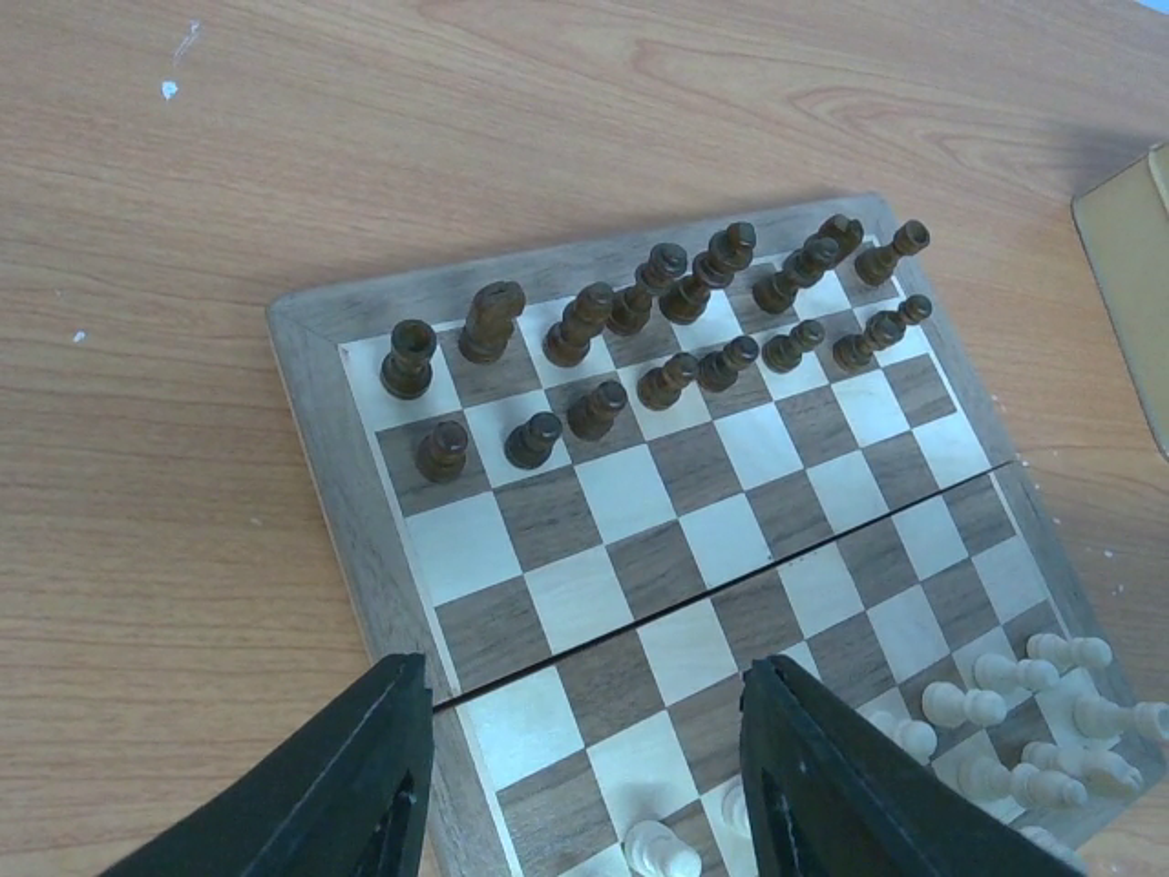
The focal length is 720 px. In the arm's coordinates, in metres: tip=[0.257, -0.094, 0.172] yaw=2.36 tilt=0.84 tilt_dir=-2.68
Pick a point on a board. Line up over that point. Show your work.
Board: pixel (744, 475)
Going straight down, the gripper lands at: (438, 699)
Gap right in the picture ≈ 0.110 m
Gap up in the picture ≈ 0.081 m
Picture right, in the arm's axes = (cos(yaw), sin(yaw)) = (cos(2.36), sin(2.36)) = (-0.710, 0.704)
Picture up, in the arm's axes = (-sin(yaw), cos(yaw)) = (-0.704, -0.710)
Move = gap right * picture right + gap up * picture up = 0.110 * (-0.710, 0.704) + 0.081 * (-0.704, -0.710) = (-0.135, 0.020) m
Target = tip + move = (0.257, -0.094) + (-0.135, 0.020) = (0.122, -0.074) m
Distance to move = sqrt((-0.135)^2 + 0.020^2) = 0.136 m
Lined up already (within 0.02 m)? 0.136 >= 0.02, so no
